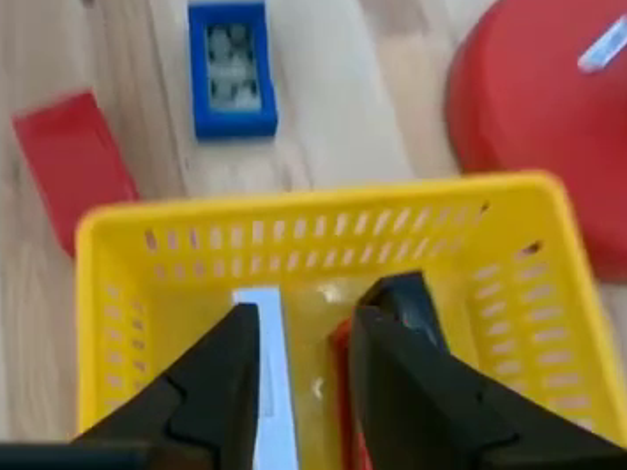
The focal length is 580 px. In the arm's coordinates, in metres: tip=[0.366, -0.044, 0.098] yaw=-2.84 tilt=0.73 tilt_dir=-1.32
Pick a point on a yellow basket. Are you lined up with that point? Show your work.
Yellow basket: at (477, 230)
Going straight down, the gripper lands at: (277, 379)
Error right in the image: about 0.074 m
Error up in the image: about 0.054 m
Image right, in the arm's axes = (cos(yaw), sin(yaw)) = (cos(-2.84), sin(-2.84)) = (-0.955, -0.297)
Image up, in the arm's axes = (-sin(yaw), cos(yaw)) = (0.297, -0.955)
Move = error right * image right + error up * image up = 0.074 * (-0.955, -0.297) + 0.054 * (0.297, -0.955) = (-0.055, -0.074) m
Target = tip + move = (0.366, -0.044) + (-0.055, -0.074) = (0.311, -0.118) m
Length of the move = sqrt((-0.055)^2 + (-0.074)^2) = 0.092 m
Lined up (within 0.02 m)? 0.092 >= 0.02, so no
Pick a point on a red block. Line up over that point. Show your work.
Red block: at (69, 149)
Going straight down, the gripper lands at: (277, 379)
Error right in the image: about -0.080 m
Error up in the image: about 0.090 m
Image right, in the arm's axes = (cos(yaw), sin(yaw)) = (cos(-2.84), sin(-2.84)) = (-0.955, -0.297)
Image up, in the arm's axes = (-sin(yaw), cos(yaw)) = (0.297, -0.955)
Move = error right * image right + error up * image up = -0.080 * (-0.955, -0.297) + 0.090 * (0.297, -0.955) = (0.103, -0.062) m
Target = tip + move = (0.366, -0.044) + (0.103, -0.062) = (0.469, -0.106) m
Length of the move = sqrt(0.103^2 + (-0.062)^2) = 0.120 m
Already lined up (within 0.02 m)? 0.120 >= 0.02, so no
